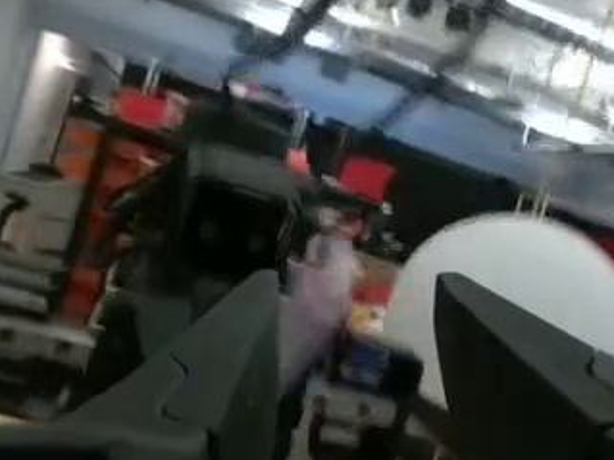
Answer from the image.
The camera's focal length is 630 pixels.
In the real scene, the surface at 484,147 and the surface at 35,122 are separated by 3.64 metres, point to point.
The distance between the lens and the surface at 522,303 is 0.44 metres.
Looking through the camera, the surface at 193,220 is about 0.25 metres away.
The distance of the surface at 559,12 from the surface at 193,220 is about 4.59 metres.
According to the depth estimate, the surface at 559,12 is 4.20 metres from the camera.
